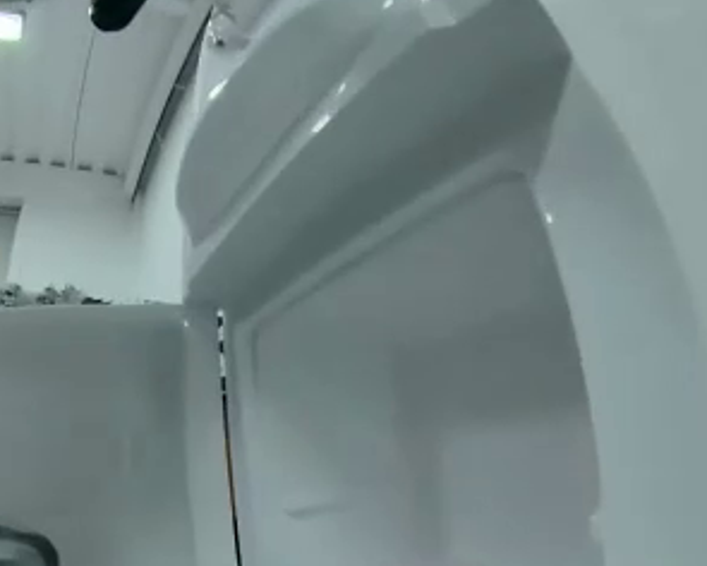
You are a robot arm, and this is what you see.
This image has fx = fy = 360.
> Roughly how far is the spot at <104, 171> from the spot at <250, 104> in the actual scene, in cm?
373 cm
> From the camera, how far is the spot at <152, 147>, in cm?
275 cm
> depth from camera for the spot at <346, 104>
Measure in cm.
19 cm
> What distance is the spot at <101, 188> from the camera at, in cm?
302 cm
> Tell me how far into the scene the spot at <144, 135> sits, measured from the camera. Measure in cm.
260 cm
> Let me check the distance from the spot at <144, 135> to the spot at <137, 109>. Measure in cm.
25 cm
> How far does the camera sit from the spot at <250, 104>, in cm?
22 cm
